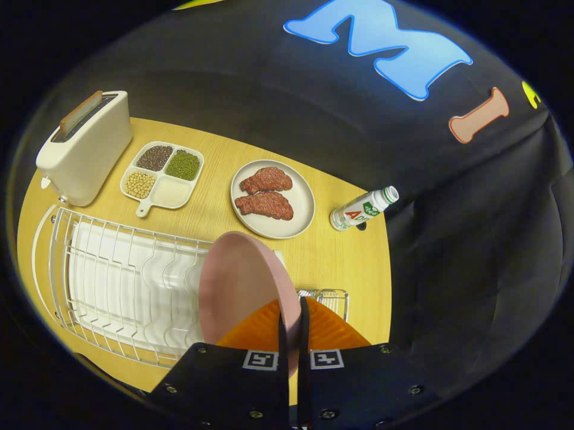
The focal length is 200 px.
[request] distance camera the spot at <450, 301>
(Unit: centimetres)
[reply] 50.1 centimeters.
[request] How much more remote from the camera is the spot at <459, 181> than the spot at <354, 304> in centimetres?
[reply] 14.0 centimeters.
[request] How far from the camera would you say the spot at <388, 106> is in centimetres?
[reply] 33.9 centimeters.
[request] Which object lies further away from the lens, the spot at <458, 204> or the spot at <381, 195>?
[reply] The spot at <458, 204>.
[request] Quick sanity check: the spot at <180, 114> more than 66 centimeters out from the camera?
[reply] No.
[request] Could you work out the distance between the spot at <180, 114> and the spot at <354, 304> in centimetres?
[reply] 71.1 centimeters.
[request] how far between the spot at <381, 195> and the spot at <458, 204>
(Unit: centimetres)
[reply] 53.8 centimeters.
